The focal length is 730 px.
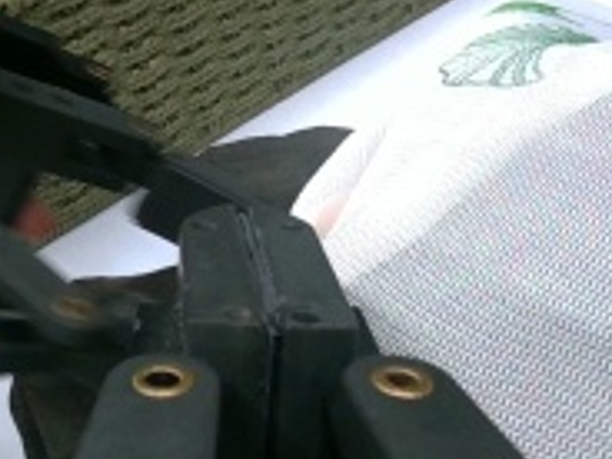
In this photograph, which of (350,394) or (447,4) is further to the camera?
(447,4)

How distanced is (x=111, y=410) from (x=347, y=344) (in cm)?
2.8

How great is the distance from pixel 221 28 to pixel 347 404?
306mm

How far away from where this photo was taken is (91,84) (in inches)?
7.62

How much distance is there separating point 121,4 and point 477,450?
0.937 ft

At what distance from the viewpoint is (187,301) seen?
0.083 meters

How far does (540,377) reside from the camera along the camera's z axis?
10.6 centimetres

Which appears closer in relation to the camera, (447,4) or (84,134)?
(84,134)

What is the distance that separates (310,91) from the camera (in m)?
0.411

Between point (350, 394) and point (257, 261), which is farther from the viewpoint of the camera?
point (257, 261)

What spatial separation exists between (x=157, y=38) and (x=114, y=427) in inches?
11.45

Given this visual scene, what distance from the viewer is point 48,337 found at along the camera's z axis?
12.4 cm

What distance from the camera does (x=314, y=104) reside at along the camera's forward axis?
40.1cm

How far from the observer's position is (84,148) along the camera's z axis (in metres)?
0.177

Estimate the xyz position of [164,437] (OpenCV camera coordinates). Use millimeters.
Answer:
(-12, 18, 62)

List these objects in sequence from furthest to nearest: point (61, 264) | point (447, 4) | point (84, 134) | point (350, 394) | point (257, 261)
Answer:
point (447, 4) → point (61, 264) → point (84, 134) → point (257, 261) → point (350, 394)

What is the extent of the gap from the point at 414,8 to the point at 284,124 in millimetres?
123

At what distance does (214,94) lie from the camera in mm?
368

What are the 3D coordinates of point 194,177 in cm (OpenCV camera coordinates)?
(-2.9, -1.4, 18.7)

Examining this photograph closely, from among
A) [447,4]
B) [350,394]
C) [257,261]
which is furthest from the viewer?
[447,4]

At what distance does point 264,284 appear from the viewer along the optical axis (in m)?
0.091

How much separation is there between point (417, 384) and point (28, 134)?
125 millimetres

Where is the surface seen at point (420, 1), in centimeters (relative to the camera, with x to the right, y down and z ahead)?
(6.7, -13.7, 45.1)
